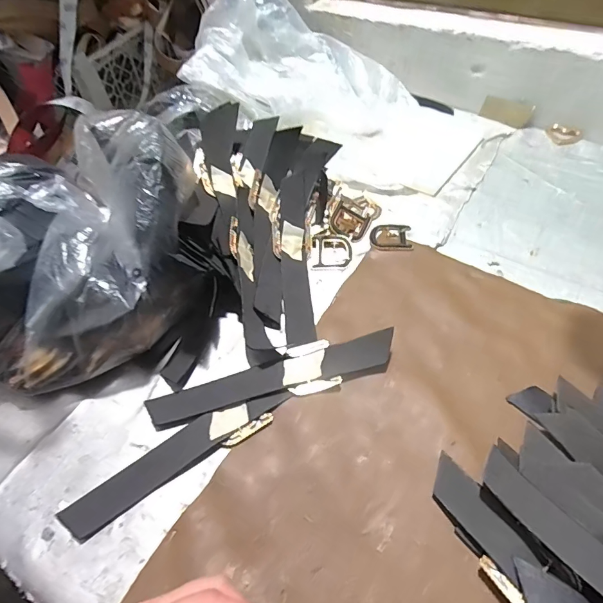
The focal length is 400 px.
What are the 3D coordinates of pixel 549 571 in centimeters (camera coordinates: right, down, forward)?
(16.4, 17.8, 26.5)

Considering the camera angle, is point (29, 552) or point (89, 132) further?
point (89, 132)

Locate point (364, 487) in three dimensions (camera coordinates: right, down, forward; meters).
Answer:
(0.049, 0.145, 0.312)

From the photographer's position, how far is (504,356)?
0.39 meters

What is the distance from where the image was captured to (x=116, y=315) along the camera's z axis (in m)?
0.34

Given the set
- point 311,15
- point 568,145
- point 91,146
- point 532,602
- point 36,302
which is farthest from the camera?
point 311,15

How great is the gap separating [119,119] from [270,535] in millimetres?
383

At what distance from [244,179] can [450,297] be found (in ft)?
0.92

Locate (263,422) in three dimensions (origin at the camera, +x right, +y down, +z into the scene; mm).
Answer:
(-33, 104, 345)

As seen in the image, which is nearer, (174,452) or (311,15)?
(174,452)

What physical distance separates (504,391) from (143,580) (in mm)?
329

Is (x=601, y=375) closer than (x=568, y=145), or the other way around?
(x=601, y=375)

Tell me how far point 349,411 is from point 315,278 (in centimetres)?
16.1

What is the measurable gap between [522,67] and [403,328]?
461 millimetres

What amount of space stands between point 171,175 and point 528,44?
1.783 feet

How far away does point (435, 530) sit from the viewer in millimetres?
293

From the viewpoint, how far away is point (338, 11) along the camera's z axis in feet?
2.21

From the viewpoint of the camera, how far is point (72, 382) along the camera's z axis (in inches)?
14.57

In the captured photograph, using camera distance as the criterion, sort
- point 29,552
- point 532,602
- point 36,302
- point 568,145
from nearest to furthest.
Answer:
1. point 532,602
2. point 29,552
3. point 36,302
4. point 568,145

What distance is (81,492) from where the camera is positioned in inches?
12.66

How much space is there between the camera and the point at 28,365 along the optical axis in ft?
1.19

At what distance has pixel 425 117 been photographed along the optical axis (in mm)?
613

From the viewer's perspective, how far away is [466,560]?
0.28m
